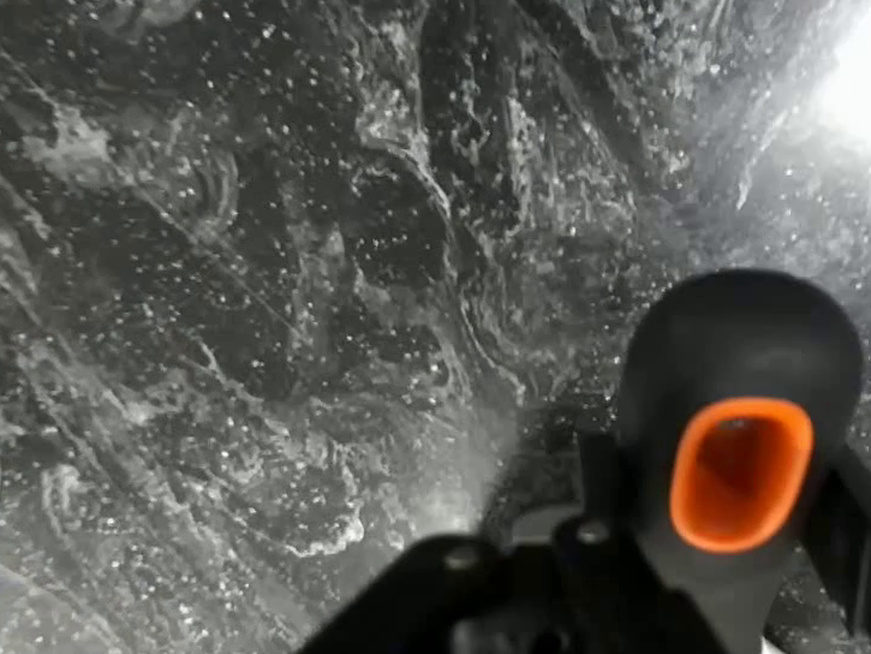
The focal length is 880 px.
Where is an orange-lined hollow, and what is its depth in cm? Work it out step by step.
Pixel: (747, 441)
Edges: (675, 458), (799, 489)
Span in the image = sqrt((799 - 675)^2 + (489 - 458)^2) = 128 px
Actual span ≈ 2.2 cm
Distance = focal length * actual span / span in the image = 880 * 2.2 / 128 = 15.1 cm
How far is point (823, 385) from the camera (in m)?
0.14
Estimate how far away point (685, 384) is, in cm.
13.8
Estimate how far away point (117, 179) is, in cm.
26.6
